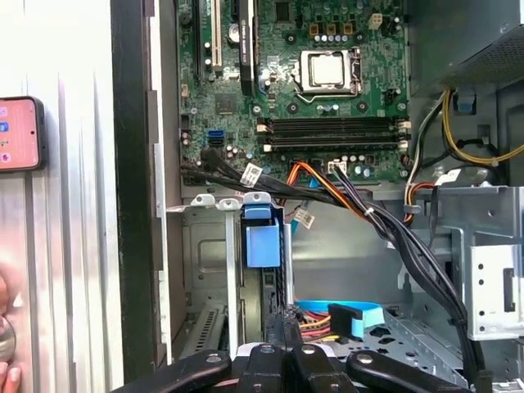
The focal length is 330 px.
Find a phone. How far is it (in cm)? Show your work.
Pixel: (22, 123)
Edges: (22, 97), (22, 170)
Span in the image = 170 − 97 = 73 px
Real span ≈ 7.9 cm
Distance = focal length × real span / span in the image = 330 × 7.9 / 73 = 35.7 cm
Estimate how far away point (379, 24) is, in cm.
34.4
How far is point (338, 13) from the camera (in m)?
0.348
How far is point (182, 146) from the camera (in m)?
0.343
